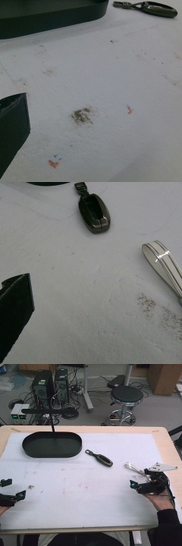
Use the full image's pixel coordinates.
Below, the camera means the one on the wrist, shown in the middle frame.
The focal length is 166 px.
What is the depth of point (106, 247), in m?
0.215
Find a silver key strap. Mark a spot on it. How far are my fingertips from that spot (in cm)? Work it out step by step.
Where the fingertips would meet: pixel (106, 282), depth ≈ 11.2 cm
Silver key strap: pixel (166, 265), depth ≈ 17.5 cm
Forward = object depth − fingertip depth = 17.5 − 11.2 = 6.3 cm
Right of the fingertips ≈ 6.9 cm
Down from the fingertips ≈ -1.4 cm
Straight-line distance = √(forward² + right² + down²) = √(6.3² + 6.9² + (-1.4)²) = 9.4 cm
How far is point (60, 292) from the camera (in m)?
0.178
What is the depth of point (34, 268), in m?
0.201
